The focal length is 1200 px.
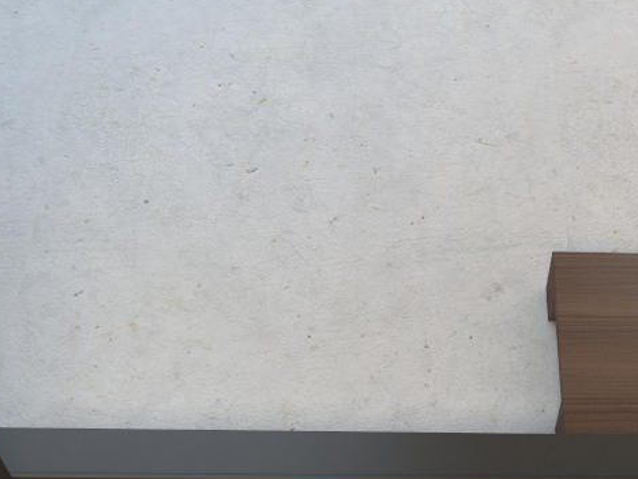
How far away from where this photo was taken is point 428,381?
6.26 ft

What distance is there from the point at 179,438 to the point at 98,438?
11 centimetres

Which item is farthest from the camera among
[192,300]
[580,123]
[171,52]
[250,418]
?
[171,52]

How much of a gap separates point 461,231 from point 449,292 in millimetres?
134

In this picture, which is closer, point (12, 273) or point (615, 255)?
point (615, 255)

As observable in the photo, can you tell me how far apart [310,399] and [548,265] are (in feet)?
1.57

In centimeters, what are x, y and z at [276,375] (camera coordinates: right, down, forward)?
(-7, 22, 193)

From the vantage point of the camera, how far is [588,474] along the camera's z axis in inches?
64.3

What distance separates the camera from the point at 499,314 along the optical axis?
1982 millimetres

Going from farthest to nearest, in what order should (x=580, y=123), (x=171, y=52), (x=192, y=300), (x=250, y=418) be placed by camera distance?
(x=171, y=52), (x=580, y=123), (x=192, y=300), (x=250, y=418)

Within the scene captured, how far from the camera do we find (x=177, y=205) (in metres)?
2.16

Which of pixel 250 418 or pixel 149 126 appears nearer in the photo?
pixel 250 418

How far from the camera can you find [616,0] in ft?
8.06

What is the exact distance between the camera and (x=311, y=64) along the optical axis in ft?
7.77

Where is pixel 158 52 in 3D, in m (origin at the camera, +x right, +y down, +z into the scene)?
(-0.30, -0.35, 2.40)

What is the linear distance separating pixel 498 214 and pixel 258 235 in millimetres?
419

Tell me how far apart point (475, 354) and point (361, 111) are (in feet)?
1.88

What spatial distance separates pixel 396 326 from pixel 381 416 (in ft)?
0.57

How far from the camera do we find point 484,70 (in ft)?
7.69

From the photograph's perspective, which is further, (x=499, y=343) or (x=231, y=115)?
(x=231, y=115)

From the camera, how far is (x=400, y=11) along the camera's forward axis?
8.05 ft

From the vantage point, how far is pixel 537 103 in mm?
2285

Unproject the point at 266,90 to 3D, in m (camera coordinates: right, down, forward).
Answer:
(-0.09, -0.27, 2.33)
